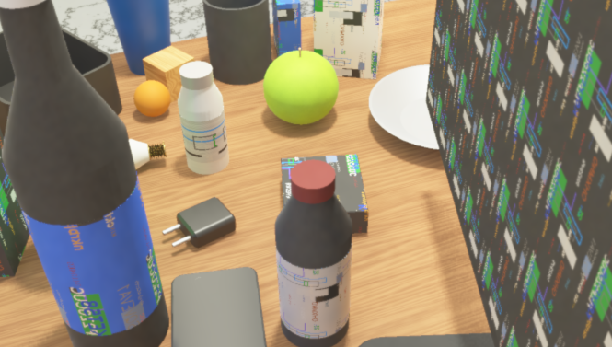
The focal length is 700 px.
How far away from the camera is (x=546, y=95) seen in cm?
31.9

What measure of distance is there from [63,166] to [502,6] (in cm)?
26.6

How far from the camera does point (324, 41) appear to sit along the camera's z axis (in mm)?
817

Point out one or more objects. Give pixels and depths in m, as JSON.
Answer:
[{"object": "box", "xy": [285, 15], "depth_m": 0.812}, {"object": "cube", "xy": [167, 69], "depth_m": 0.784}, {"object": "ball", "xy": [152, 98], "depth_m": 0.759}, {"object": "bottle", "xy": [75, 180], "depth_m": 0.416}]

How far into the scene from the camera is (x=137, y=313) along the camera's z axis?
1.663 feet

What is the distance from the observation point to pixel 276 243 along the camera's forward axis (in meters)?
0.49

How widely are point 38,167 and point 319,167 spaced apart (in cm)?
17.5

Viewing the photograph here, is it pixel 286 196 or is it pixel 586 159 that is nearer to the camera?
pixel 586 159

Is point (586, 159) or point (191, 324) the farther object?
point (191, 324)

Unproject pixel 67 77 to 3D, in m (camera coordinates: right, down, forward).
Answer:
(-0.137, -0.055, 0.405)

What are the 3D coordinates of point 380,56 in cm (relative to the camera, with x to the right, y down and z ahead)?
(9.4, -14.7, 87.9)

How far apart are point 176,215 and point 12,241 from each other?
0.14m

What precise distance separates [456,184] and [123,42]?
1.579 ft

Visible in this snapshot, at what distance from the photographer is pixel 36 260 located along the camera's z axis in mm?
619

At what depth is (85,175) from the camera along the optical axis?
1.369 ft

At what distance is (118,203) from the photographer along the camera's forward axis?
0.45m

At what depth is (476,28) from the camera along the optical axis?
440mm
